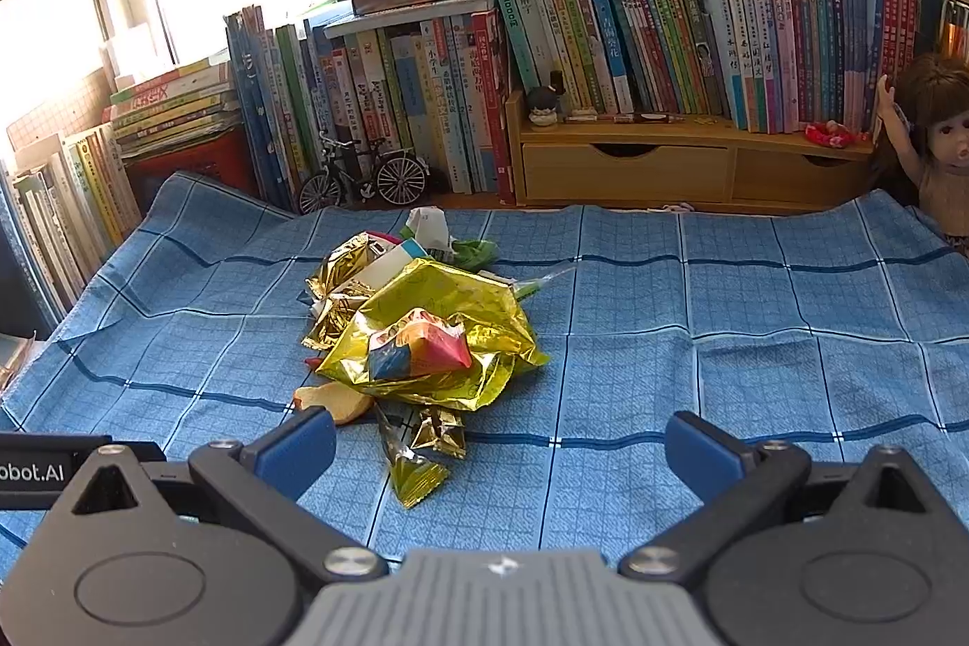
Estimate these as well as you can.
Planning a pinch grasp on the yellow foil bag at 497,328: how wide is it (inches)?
Best guess: 5 inches.
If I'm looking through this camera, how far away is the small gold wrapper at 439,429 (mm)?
Looks like 337 millimeters.
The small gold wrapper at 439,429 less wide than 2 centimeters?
No.
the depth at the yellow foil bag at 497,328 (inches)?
It's roughly 16 inches from the lens.
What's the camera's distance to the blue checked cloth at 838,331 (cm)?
38 centimeters.
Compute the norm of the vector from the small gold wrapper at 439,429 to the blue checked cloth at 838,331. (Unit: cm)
Estimated: 33 centimeters.
